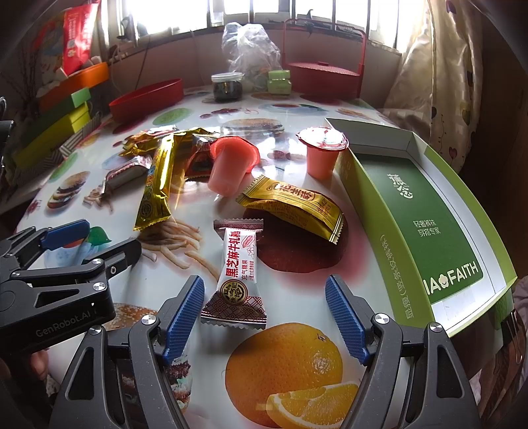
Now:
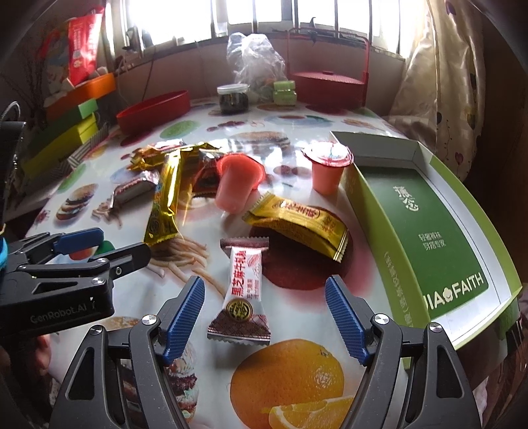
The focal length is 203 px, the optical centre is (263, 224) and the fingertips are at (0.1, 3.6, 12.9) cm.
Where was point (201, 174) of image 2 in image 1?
[194, 158]
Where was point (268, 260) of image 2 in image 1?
[262, 242]
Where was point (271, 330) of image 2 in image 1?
[267, 313]
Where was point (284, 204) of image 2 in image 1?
[279, 186]
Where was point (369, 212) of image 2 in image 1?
[365, 197]
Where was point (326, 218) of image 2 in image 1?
[321, 200]
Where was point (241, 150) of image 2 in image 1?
[235, 135]
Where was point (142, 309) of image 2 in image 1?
[132, 293]
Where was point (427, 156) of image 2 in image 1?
[421, 146]
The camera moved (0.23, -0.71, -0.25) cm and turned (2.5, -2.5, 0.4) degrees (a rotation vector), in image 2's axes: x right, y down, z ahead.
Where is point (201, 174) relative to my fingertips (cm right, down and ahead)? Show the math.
Same point in image 1: (194, 158)
Lens distortion: small
Without the rotation = (194, 158) rotated by (-2.5, 2.5, -0.4) degrees = (204, 169)
Parallax in y = 169 - 174 = -5 px, too small to triangulate
Depth ~ 20.2 cm
Right of the camera ~ -6.5 cm
Down from the camera ~ -5.2 cm
From the fingertips = (right, down, depth) - fingertips = (-6.5, -5.2, 20.2) - (0.1, 3.6, 12.9) = (-6.6, -8.8, 7.3) cm
Would closing now pinch that exact spot? no
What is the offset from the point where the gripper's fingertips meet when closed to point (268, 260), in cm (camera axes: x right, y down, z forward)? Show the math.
Same point in image 1: (262, 242)
Lens distortion: small
Without the rotation = (262, 242) rotated by (-2.5, 2.5, -0.4) degrees = (271, 251)
Parallax in y = 251 - 260 = -9 px, too small to triangulate
Depth ~ 14.6 cm
Right of the camera = (x - centre x) * depth / focal length = (268 - 263) * 14.6 / 203 = 0.4 cm
Down from the camera = (y - centre y) * depth / focal length = (260 - 224) * 14.6 / 203 = 2.6 cm
From the fingertips = (right, down, depth) - fingertips = (0.4, 2.6, 14.6) - (0.1, 3.6, 12.9) = (0.3, -1.0, 1.7) cm
Would closing now pinch that exact spot? no
